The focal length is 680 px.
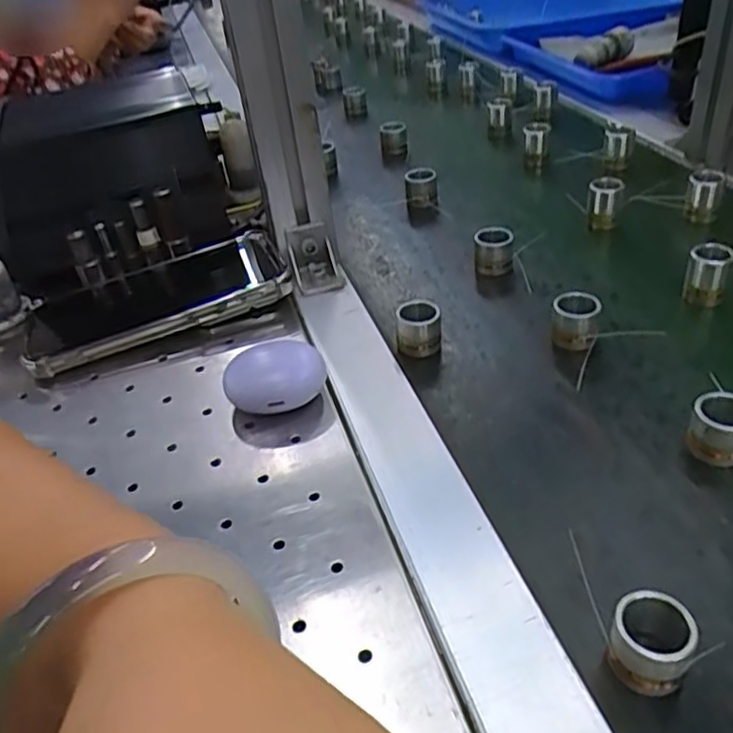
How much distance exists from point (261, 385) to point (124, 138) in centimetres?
22.8

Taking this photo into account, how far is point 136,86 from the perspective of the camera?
44.2cm

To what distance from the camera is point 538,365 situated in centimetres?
36.8

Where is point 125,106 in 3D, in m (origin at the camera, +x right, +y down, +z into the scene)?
(-0.157, -0.169, 0.441)

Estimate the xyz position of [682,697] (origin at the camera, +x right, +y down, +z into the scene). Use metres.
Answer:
(0.105, 0.110, 0.225)

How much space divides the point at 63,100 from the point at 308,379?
31.0 cm

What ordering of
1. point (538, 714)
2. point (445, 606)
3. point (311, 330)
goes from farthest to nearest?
point (311, 330) > point (445, 606) > point (538, 714)

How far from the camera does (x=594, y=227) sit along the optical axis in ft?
1.560

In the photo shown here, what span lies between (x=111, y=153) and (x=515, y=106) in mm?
352

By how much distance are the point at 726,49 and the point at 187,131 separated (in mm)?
384

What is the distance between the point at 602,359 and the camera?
36.3cm

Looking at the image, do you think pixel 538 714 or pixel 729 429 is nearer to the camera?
pixel 538 714

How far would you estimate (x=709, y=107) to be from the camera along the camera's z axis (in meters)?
0.503

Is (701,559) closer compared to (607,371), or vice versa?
(701,559)

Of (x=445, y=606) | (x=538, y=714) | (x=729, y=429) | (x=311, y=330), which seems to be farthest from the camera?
(x=311, y=330)

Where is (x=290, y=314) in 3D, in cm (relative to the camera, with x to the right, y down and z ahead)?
(-4.9, -3.3, 43.2)

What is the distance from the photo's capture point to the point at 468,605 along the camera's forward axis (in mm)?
253

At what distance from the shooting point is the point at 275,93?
1.258 feet

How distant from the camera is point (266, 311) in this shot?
43.4 centimetres

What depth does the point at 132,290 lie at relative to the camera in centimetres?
48.6

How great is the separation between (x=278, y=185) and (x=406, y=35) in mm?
490

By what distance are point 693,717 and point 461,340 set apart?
222 mm

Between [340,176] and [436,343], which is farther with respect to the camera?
[340,176]
